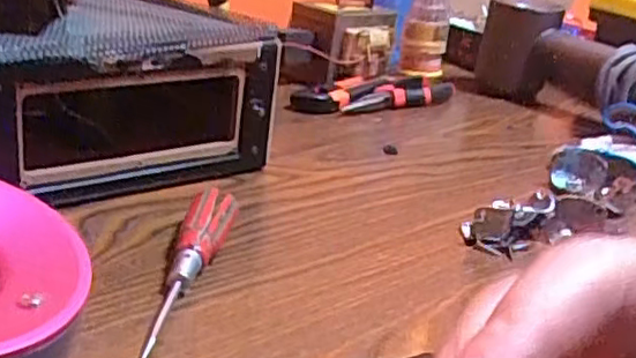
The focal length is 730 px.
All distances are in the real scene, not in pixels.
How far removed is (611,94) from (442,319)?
15.64 inches

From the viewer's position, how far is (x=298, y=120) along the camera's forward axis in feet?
2.151

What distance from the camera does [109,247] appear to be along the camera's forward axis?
15.25 inches

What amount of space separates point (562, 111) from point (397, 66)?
0.181m

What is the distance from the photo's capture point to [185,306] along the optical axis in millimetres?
349

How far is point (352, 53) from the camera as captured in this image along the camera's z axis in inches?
28.96

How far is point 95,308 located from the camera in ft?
1.098

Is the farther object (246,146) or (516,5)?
(516,5)

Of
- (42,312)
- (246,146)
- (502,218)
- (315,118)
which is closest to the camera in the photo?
(42,312)

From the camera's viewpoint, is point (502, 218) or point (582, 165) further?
point (582, 165)

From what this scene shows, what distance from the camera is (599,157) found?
552 millimetres

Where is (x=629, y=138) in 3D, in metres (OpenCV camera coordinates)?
(0.261, -0.034, 0.633)

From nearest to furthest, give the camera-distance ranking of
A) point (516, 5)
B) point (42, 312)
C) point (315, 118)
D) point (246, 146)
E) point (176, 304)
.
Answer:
1. point (42, 312)
2. point (176, 304)
3. point (246, 146)
4. point (315, 118)
5. point (516, 5)

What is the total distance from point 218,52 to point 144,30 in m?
0.048

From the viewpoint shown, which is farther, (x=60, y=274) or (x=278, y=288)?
(x=278, y=288)

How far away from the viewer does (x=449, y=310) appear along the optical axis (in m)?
0.377

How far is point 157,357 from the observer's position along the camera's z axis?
0.308m

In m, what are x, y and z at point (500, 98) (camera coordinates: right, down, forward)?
(0.190, -0.084, 0.781)

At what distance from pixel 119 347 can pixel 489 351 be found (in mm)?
232

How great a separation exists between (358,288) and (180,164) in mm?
153

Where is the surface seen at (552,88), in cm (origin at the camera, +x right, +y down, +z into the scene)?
(24.6, -9.5, 78.7)

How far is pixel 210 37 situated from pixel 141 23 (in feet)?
0.151

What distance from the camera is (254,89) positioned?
1.604ft
